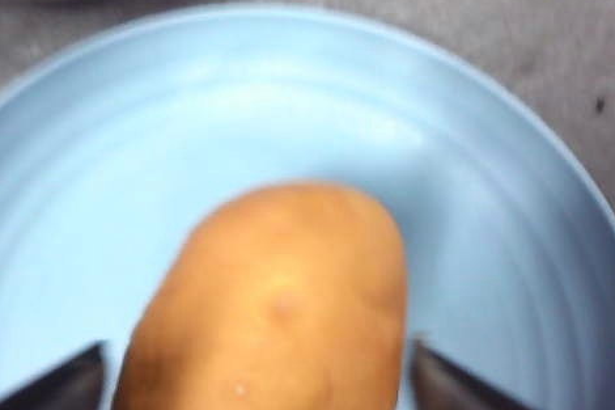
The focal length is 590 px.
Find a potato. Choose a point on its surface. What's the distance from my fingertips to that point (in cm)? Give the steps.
Where the fingertips would meet: at (259, 355), depth ≈ 13.4 cm
Potato: at (268, 347), depth ≈ 10.7 cm
Ahead = object depth - fingertip depth = 10.7 - 13.4 = -2.7 cm
Right of the fingertips ≈ 0.2 cm
Down from the fingertips ≈ -0.7 cm
Total distance = √(ahead² + right² + down²) = √((-2.7)² + 0.2² + (-0.7)²) = 2.8 cm
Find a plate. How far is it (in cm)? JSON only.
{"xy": [26, 191], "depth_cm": 17.0}
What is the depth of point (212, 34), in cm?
16.6
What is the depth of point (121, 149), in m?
0.174
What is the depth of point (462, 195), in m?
0.168
